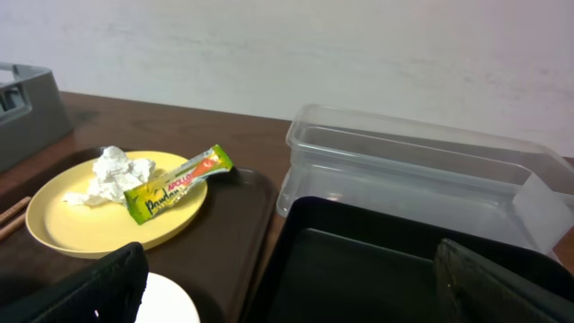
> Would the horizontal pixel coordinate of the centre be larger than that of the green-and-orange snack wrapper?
Yes
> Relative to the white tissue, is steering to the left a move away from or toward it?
Toward
